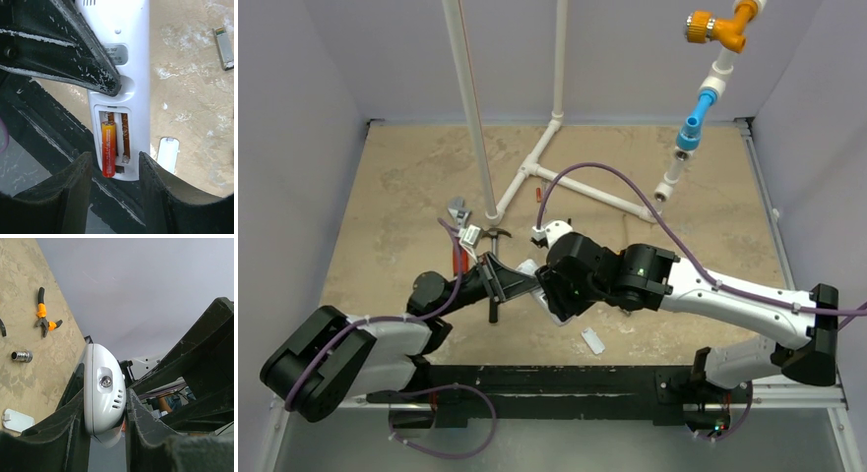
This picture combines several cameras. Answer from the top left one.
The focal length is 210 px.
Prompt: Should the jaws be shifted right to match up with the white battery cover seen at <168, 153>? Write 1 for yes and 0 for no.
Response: 1

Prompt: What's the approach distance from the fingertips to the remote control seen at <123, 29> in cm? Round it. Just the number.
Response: 3

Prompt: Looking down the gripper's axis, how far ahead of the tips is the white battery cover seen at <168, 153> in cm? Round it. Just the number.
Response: 10

